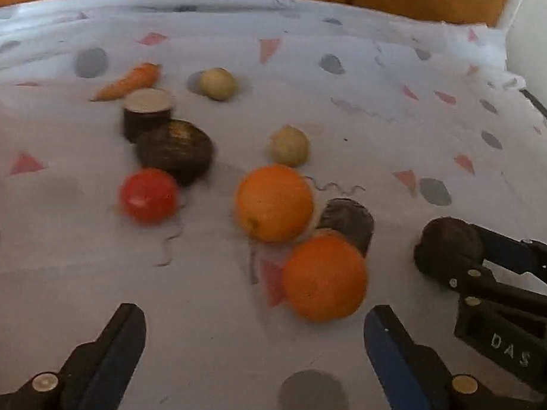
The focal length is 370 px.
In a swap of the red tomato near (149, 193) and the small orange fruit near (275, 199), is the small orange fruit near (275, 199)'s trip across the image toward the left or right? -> left
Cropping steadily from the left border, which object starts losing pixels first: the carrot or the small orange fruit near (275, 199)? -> the carrot
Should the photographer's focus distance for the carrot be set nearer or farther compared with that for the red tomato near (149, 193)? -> farther
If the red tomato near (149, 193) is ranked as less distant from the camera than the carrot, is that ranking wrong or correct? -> correct
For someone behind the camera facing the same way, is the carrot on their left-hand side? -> yes
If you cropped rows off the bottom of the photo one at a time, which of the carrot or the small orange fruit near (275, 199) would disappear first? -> the small orange fruit
